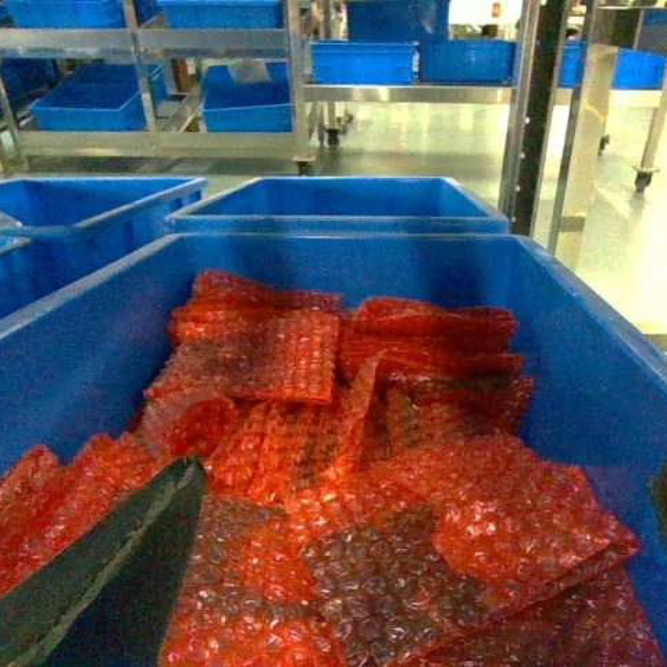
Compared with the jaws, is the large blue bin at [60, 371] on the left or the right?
Left
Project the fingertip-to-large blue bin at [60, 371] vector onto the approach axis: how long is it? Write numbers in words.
Twenty centimetres
